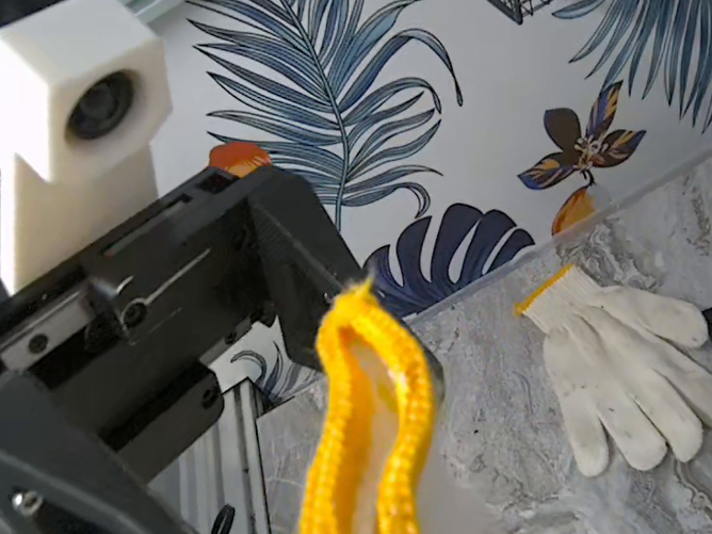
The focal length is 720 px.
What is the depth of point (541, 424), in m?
0.60
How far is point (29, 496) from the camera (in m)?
0.18
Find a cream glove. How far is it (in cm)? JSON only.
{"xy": [634, 390], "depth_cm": 57.5}
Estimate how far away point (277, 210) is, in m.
0.23
